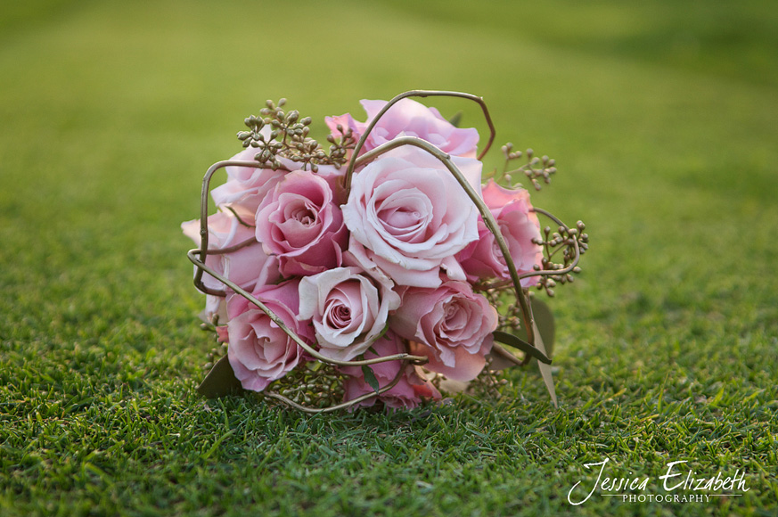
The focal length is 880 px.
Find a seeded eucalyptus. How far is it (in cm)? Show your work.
Position in the image: (291, 139)
Opposite edges: (239, 132), (348, 154)
Apparent span = √((348 − 239)² + (154 − 132)²) = 111 px
Actual span ≈ 6.7 cm
Depth = focal length × actual span ÷ apparent span = 880 × 6.7 ÷ 111 = 53.1 cm
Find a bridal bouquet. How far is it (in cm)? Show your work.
Position in the image: (374, 258)
Opposite edges: (196, 273), (585, 241)
Apparent span = √((585 − 196)² + (273 − 241)²) = 390 px
Actual span ≈ 23.7 cm
Depth = focal length × actual span ÷ apparent span = 880 × 23.7 ÷ 390 = 53.5 cm
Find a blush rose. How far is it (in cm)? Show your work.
Position in the image: (408, 126)
Opposite edges: (328, 117), (478, 136)
Apparent span = √((478 − 328)² + (136 − 117)²) = 151 px
Actual span ≈ 9.6 cm
Depth = focal length × actual span ÷ apparent span = 880 × 9.6 ÷ 151 = 55.9 cm
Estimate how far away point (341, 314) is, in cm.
51.6
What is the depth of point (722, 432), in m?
0.568
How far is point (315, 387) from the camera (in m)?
0.552
